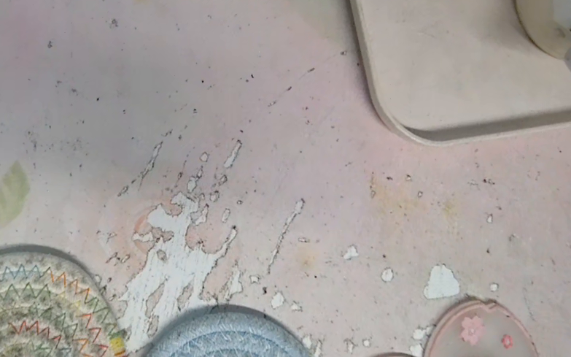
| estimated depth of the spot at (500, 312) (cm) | 31.7 |
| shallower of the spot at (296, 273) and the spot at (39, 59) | spot at (39, 59) |
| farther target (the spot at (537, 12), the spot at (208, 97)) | spot at (537, 12) |
